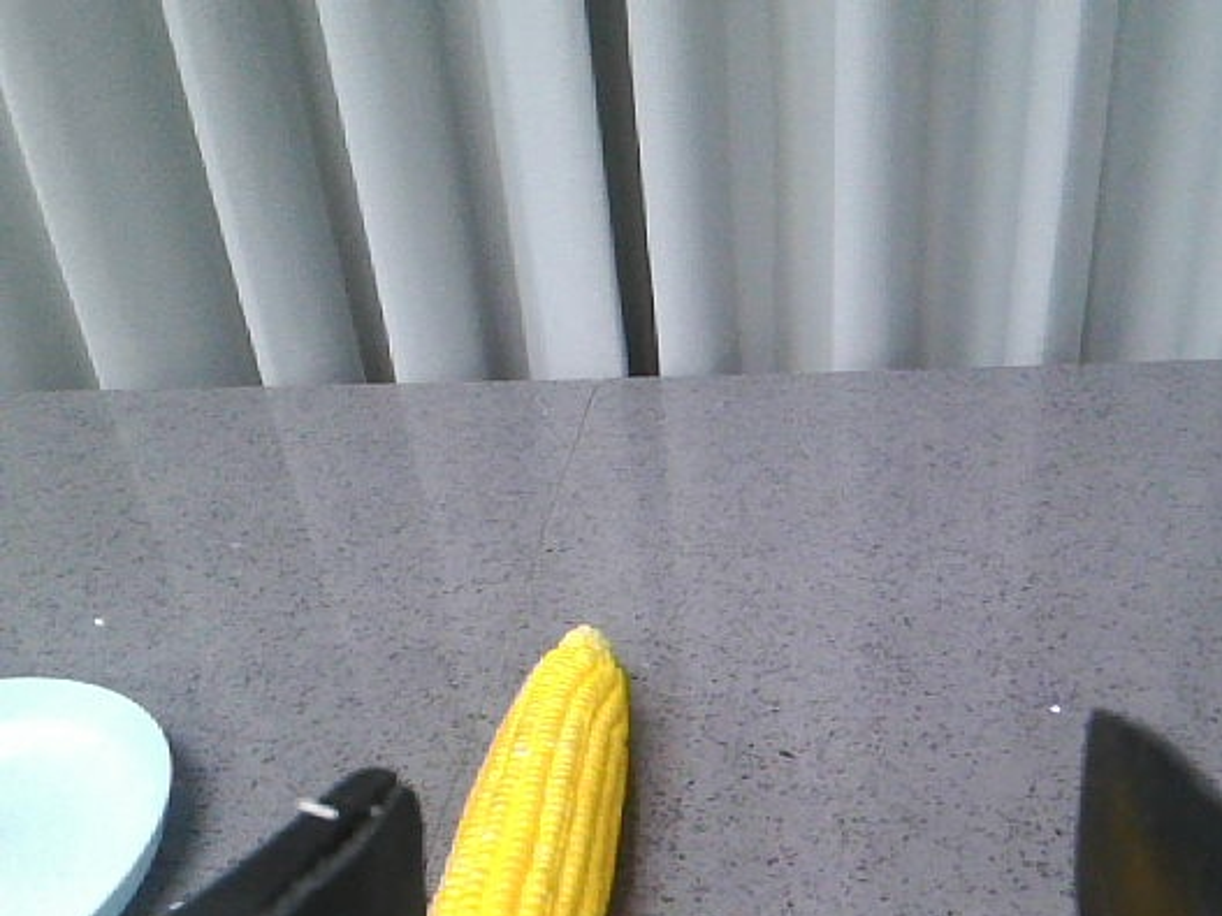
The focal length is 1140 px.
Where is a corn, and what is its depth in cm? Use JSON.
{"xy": [518, 905], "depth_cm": 31.6}
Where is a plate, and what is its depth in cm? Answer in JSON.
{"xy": [84, 754], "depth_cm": 43.8}
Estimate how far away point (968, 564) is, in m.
0.54
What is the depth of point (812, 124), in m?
0.67
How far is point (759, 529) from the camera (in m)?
0.57
